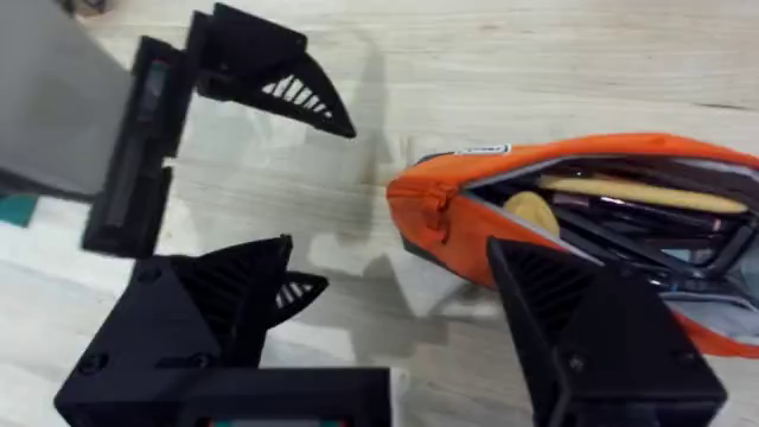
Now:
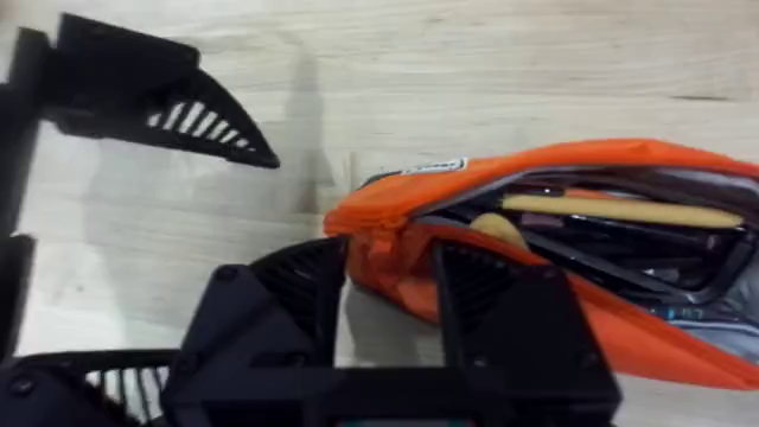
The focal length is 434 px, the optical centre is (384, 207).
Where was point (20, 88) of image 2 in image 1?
[191, 54]
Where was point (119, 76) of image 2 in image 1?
[250, 53]
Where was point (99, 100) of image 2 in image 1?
[235, 70]
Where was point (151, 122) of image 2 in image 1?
[266, 90]
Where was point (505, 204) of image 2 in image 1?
[541, 184]
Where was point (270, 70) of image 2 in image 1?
[344, 62]
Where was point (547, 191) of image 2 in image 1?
[578, 175]
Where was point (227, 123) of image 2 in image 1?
[318, 98]
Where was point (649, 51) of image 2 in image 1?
[678, 63]
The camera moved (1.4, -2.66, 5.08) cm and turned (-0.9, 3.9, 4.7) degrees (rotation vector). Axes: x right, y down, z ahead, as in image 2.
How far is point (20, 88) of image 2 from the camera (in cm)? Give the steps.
In image 1: (191, 54)
Lens distortion: small
Corrected for the turn = (191, 54) rotated by (0.9, -3.9, -4.7) degrees = (140, 59)
Disparity in x = 140 - 20 = 120 px
Pixels from centre = 140 - 384 = -244 px
Depth = (focal length * move right - pixels from centre * move ahead) / disparity = (434 * 1.4 - (-244) * 5.08) / 120 = (607.6 - (-1239.52)) / 120 = 1847.12 / 120 = 15.4 cm
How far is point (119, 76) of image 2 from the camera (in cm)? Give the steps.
In image 1: (250, 53)
Lens distortion: small
Corrected for the turn = (250, 53) rotated by (0.9, -3.9, -4.7) degrees = (203, 54)
Disparity in x = 203 - 119 = 84 px
Pixels from centre = 203 - 384 = -181 px
Depth = (focal length * move right - pixels from centre * move ahead) / disparity = (434 * 1.4 - (-181) * 5.08) / 84 = (607.6 - (-919.48)) / 84 = 1527.08 / 84 = 18.2 cm
